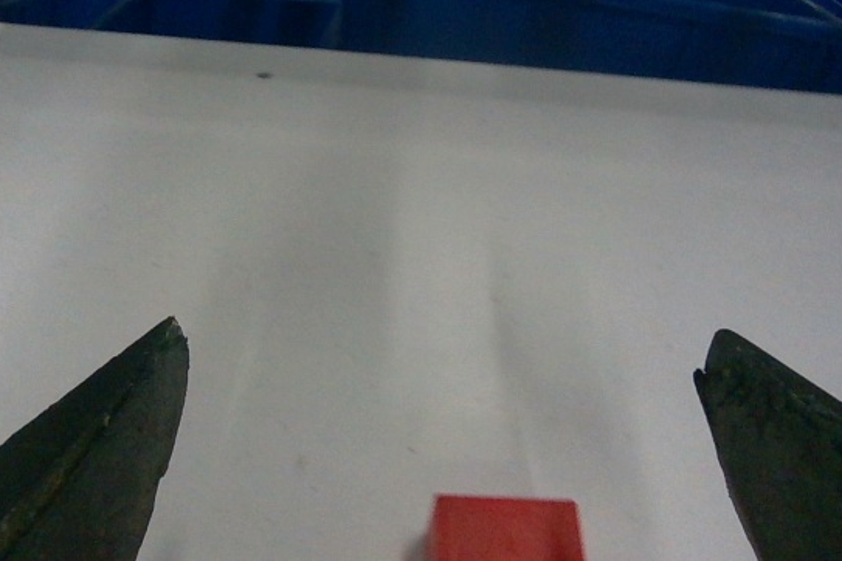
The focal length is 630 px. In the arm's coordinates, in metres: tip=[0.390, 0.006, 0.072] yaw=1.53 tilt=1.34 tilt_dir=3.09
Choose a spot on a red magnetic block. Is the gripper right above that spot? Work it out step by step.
Red magnetic block: at (504, 527)
Spot straight below the gripper: (423, 499)
Error right in the image ≈ 0.018 m
Error up in the image ≈ -0.006 m
Image right, in the arm's axes = (cos(yaw), sin(yaw)) = (cos(1.53), sin(1.53)) = (0.041, 0.999)
Image up, in the arm's axes = (-sin(yaw), cos(yaw)) = (-0.999, 0.041)
Move = error right · image right + error up · image up = 0.018 · (0.041, 0.999) + (-0.006) · (-0.999, 0.041) = (0.007, 0.018) m
Goal = tip + move = (0.390, 0.006) + (0.007, 0.018) = (0.397, 0.024) m
Distance to move = √(0.007² + 0.018²) = 0.019 m
Lined up (within 0.02 m)? 0.019 < 0.02, so yes
